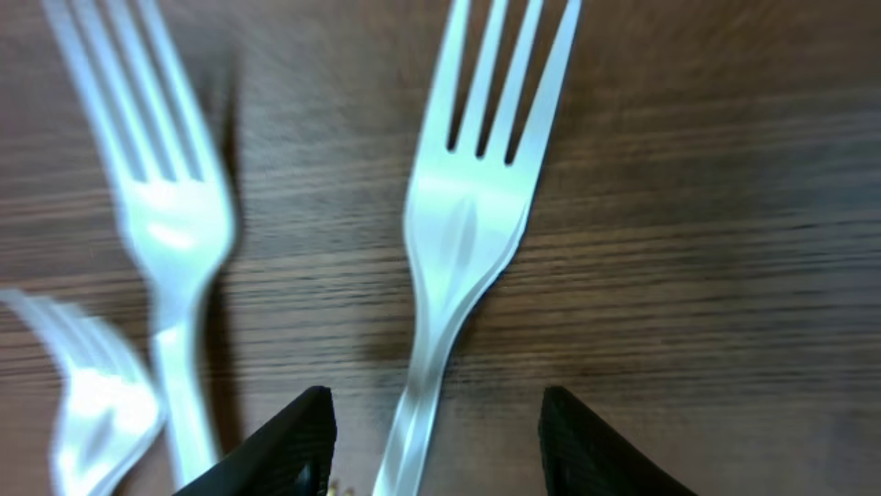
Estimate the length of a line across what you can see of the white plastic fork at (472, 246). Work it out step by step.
True span ≈ 2.5 cm
Edges: (405, 230), (512, 256)
Span in the image = sqrt((512 - 405)^2 + (256 - 230)^2) = 110 px
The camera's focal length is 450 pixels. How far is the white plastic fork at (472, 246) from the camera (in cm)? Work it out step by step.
Depth = focal length * true span / span in the image = 450 * 2.5 / 110 = 10.2 cm
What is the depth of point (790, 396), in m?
0.104
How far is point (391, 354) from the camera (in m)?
0.111
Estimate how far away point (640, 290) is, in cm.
10.2
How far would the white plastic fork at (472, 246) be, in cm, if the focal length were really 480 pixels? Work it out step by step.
Depth = focal length * true span / span in the image = 480 * 2.5 / 110 = 10.9 cm
